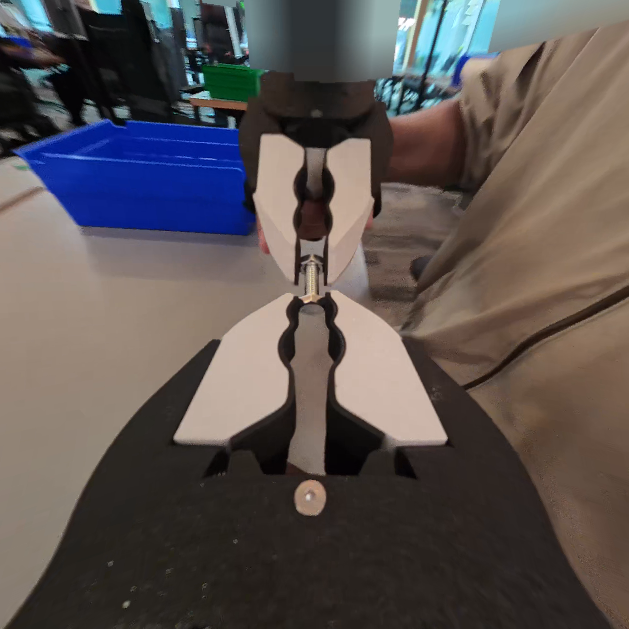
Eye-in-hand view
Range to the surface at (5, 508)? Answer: I'd say 16.9 cm.
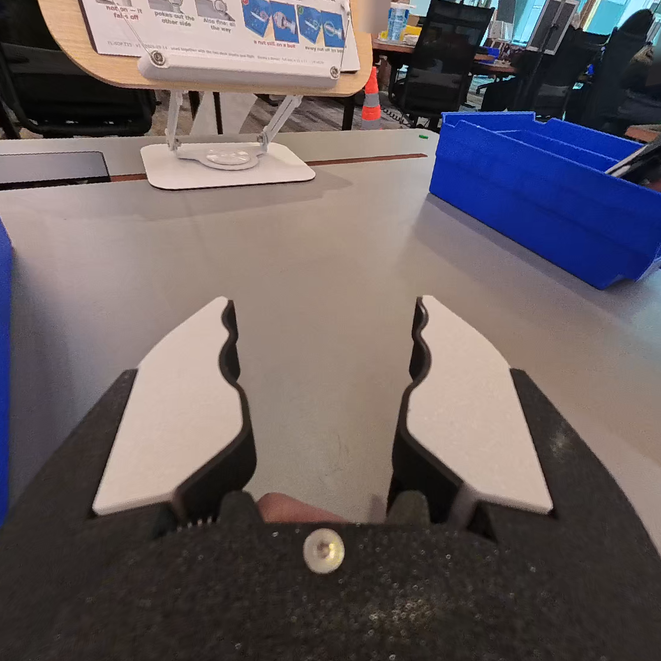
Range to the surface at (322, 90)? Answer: I'd say 39.3 cm.
